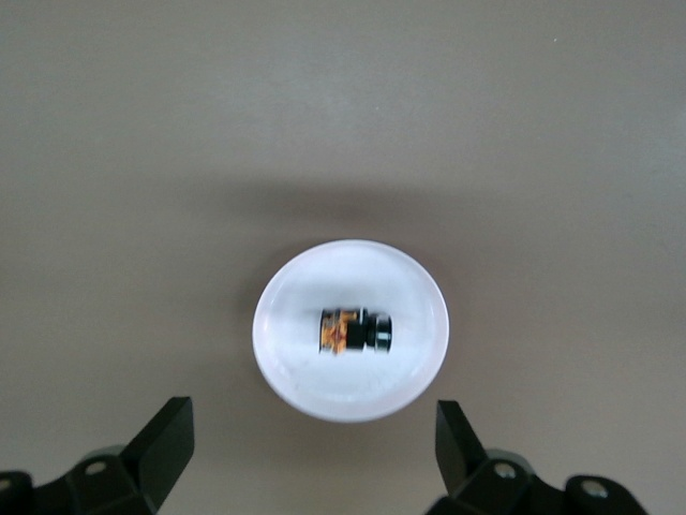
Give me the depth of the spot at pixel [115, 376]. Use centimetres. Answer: 41.2cm.
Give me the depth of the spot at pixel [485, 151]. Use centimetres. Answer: 37.2cm.
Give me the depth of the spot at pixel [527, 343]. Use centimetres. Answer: 42.1cm.
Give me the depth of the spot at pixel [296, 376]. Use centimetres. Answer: 41.4cm.
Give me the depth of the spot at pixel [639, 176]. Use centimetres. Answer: 38.2cm.
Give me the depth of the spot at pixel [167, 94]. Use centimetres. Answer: 35.0cm.
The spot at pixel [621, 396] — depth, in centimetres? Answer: 44.0cm.
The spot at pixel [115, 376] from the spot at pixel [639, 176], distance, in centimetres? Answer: 54.1cm.
